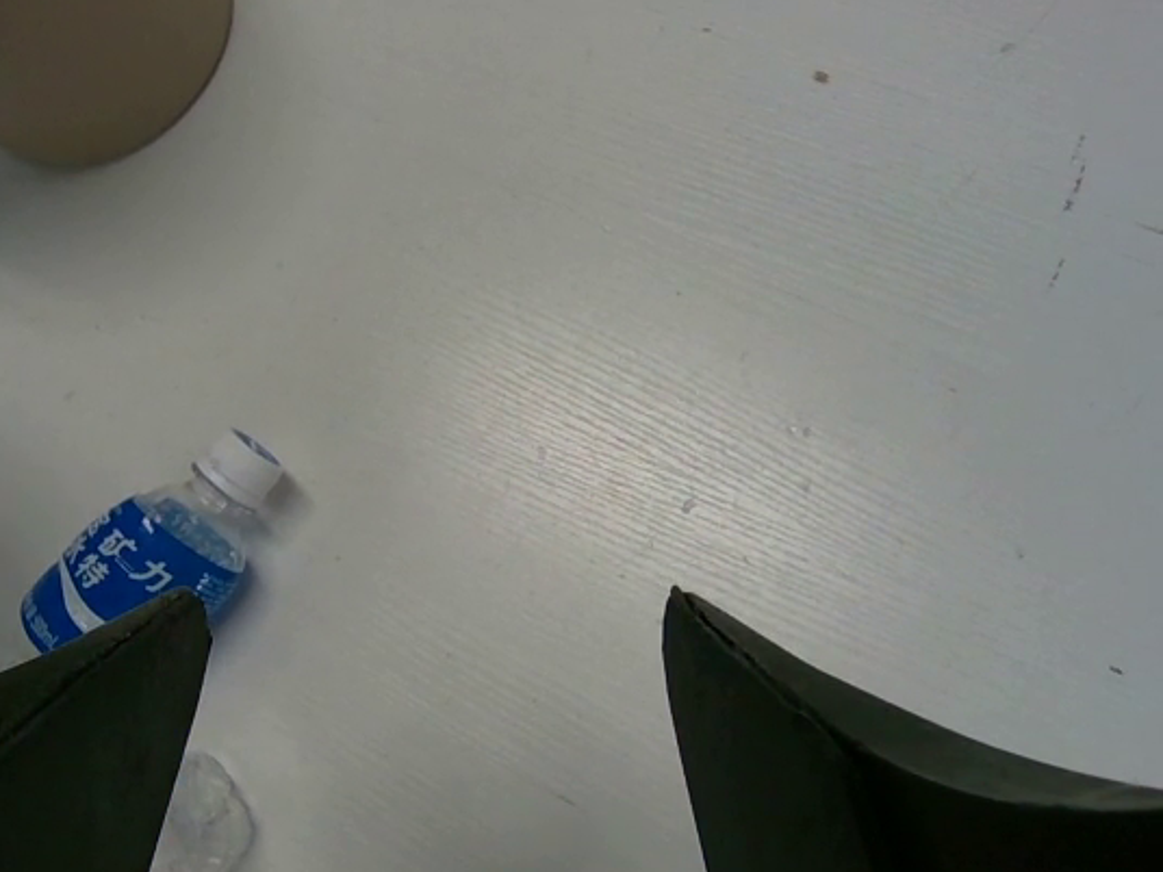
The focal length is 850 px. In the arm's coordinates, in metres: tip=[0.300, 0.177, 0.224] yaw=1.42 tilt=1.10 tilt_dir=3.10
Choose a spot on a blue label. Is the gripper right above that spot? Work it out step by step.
Blue label: at (124, 562)
Where the gripper would land: (556, 655)
Offset right in the picture ≈ -0.160 m
Offset up in the picture ≈ 0.032 m
Picture right, in the arm's axes = (cos(yaw), sin(yaw)) = (cos(1.42), sin(1.42)) = (0.150, 0.989)
Picture up, in the arm's axes = (-sin(yaw), cos(yaw)) = (-0.989, 0.150)
Move = offset right × picture right + offset up × picture up = -0.160 × (0.150, 0.989) + 0.032 × (-0.989, 0.150) = (-0.056, -0.153) m
Target = tip + move = (0.300, 0.177) + (-0.056, -0.153) = (0.244, 0.024) m
Length of the move = √((-0.056)² + (-0.153)²) = 0.163 m
Lined up (within 0.02 m)? 0.163 ≥ 0.02, so no
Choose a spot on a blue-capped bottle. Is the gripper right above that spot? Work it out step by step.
Blue-capped bottle: at (172, 536)
Where the gripper would land: (556, 655)
Offset right in the picture ≈ -0.144 m
Offset up in the picture ≈ 0.044 m
Picture right, in the arm's axes = (cos(yaw), sin(yaw)) = (cos(1.42), sin(1.42)) = (0.150, 0.989)
Picture up, in the arm's axes = (-sin(yaw), cos(yaw)) = (-0.989, 0.150)
Move = offset right × picture right + offset up × picture up = -0.144 × (0.150, 0.989) + 0.044 × (-0.989, 0.150) = (-0.065, -0.136) m
Target = tip + move = (0.300, 0.177) + (-0.065, -0.136) = (0.235, 0.041) m
Length of the move = √((-0.065)² + (-0.136)²) = 0.151 m
Lined up (within 0.02 m)? 0.151 ≥ 0.02, so no
